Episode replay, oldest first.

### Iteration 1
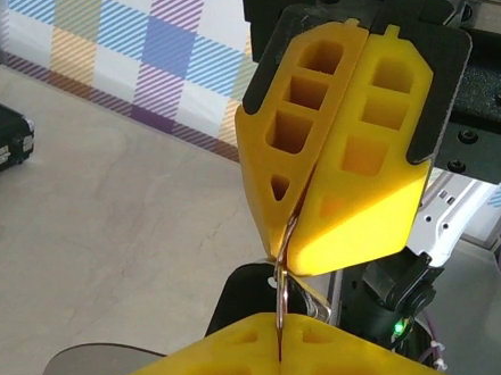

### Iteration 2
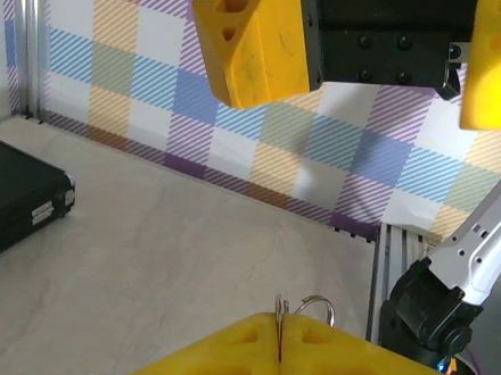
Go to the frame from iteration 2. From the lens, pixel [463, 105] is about 3.9 inches away.
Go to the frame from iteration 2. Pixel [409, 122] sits 29.0 inches from the camera.
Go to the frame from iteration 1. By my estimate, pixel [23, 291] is 18.7 inches from the camera.
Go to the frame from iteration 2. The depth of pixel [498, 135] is 27.6 inches.
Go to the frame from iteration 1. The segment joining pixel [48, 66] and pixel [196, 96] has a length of 12.0 inches.
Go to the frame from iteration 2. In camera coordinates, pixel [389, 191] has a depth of 31.6 inches.
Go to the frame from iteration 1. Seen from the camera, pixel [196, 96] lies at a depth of 32.7 inches.
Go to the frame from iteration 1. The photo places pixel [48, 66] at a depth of 34.6 inches.
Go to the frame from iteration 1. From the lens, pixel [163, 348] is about 18.5 inches away.
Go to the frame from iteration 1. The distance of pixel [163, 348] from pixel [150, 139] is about 15.6 inches.
